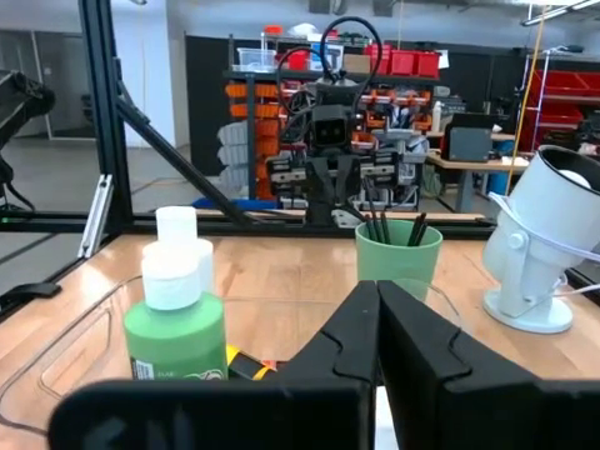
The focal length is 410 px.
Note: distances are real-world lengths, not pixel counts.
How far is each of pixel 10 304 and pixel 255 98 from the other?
6.680 feet

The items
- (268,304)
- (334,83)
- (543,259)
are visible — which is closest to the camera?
(543,259)

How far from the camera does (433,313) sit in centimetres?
8.2

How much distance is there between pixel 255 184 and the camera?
252.2 centimetres

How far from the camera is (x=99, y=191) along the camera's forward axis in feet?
2.27

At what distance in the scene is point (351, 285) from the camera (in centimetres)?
55.0

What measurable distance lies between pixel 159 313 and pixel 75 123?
511.7cm

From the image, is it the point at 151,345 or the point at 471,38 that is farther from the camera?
the point at 471,38

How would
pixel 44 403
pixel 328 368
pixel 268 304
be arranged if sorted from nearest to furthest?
pixel 328 368 → pixel 44 403 → pixel 268 304

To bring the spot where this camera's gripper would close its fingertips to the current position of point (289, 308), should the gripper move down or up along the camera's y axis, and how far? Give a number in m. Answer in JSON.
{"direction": "down", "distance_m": 0.081}

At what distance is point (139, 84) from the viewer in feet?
13.88

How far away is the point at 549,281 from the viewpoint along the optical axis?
0.42m

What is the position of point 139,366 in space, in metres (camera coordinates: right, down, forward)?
(-0.079, 0.070, 0.207)

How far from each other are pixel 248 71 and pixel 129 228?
5.990 ft

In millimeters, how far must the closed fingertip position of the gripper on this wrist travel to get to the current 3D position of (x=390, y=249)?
262

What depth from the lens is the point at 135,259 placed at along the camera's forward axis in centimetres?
63.5

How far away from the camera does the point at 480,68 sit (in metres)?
3.48

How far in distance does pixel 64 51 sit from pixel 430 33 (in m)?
3.75

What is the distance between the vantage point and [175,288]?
0.21 meters

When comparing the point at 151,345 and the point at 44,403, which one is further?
the point at 44,403

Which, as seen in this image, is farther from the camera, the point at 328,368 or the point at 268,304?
the point at 268,304

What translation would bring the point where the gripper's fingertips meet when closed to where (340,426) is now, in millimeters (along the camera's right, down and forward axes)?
(-16, -1, -72)

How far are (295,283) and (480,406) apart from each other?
51.6cm

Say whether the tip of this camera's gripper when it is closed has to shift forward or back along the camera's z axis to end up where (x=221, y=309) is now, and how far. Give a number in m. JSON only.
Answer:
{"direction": "forward", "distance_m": 0.118}

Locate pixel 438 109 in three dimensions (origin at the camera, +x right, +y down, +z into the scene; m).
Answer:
(0.769, -0.643, 2.203)

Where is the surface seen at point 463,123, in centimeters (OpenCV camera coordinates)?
(82.4, -51.4, 198.6)

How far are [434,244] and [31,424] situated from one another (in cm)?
35.6
